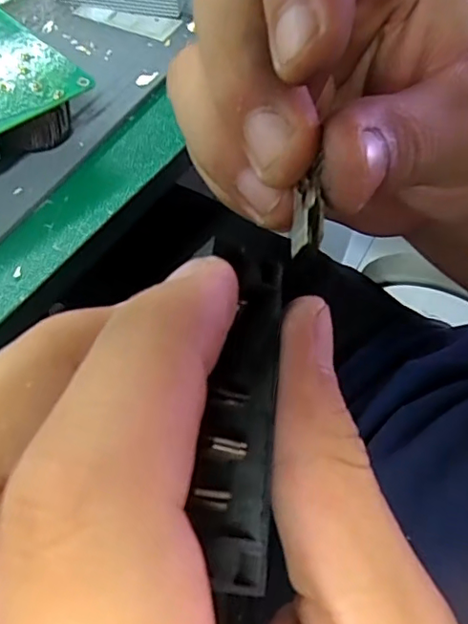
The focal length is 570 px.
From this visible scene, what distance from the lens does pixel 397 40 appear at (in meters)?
0.136

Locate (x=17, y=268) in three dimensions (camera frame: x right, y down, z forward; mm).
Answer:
(-96, -19, 250)

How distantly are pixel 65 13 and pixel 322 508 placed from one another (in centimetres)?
37.3

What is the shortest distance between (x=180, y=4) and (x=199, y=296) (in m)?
0.338

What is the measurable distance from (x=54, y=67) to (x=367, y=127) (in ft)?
0.746

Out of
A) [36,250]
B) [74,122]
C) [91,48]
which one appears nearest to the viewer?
[36,250]

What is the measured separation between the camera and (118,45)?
343mm

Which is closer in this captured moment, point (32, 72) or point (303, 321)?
point (303, 321)

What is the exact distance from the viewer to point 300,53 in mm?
92

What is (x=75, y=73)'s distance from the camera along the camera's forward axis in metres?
0.278

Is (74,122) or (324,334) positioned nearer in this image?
(324,334)

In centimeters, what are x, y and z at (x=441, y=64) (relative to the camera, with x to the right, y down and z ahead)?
(5.0, -6.0, 13.4)

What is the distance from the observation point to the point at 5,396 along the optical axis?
0.077 m

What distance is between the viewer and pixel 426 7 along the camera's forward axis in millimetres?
132

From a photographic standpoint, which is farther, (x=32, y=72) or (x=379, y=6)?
(x=32, y=72)

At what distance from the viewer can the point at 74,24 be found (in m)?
0.353

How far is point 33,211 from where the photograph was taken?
26.9cm

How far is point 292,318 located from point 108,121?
23.9cm

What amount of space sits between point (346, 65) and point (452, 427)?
0.221 m

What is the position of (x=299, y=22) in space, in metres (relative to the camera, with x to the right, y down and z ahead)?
(0.011, -0.049, 0.093)

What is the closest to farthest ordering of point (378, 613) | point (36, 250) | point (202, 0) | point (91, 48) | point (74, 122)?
point (378, 613), point (202, 0), point (36, 250), point (74, 122), point (91, 48)

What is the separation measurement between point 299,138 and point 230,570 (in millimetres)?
71

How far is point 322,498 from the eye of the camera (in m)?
0.093
